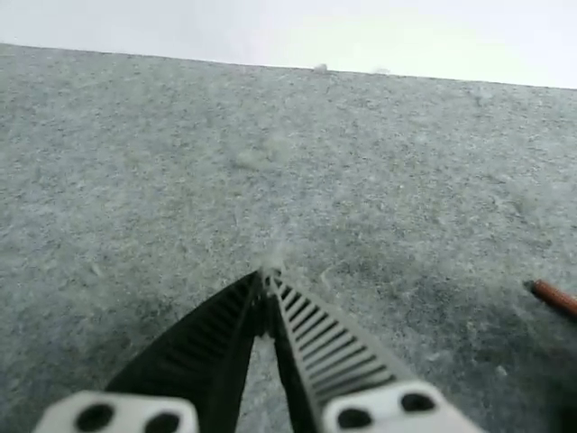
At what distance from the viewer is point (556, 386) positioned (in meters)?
0.20

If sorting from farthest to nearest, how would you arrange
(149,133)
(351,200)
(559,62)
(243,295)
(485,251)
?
1. (559,62)
2. (149,133)
3. (351,200)
4. (485,251)
5. (243,295)

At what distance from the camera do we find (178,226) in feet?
0.89

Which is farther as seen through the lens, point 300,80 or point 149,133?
point 300,80

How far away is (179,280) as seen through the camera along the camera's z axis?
0.793 feet

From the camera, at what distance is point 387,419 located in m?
0.07

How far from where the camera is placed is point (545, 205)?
0.29m

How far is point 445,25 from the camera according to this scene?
0.39m

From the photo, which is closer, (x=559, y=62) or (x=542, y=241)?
(x=542, y=241)

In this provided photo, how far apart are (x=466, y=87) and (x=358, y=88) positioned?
0.360 feet

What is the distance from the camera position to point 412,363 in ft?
0.67

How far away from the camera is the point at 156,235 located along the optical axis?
10.49 inches

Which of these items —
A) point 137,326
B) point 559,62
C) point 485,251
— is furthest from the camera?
point 559,62

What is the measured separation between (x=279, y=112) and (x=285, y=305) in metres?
0.29

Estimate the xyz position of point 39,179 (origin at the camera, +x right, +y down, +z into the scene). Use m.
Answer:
(-0.187, -0.027, 0.305)

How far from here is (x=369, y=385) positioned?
0.08 meters

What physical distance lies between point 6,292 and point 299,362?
22.0 cm

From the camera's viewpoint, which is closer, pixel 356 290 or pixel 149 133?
pixel 356 290

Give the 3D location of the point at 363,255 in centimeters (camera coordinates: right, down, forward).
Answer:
(4.7, 2.5, 25.4)

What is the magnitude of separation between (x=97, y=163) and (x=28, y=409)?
18.7cm

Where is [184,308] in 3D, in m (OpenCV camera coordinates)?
(-0.059, 0.052, 0.228)

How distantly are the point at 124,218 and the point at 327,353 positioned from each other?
8.76 inches

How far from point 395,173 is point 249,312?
0.752 ft
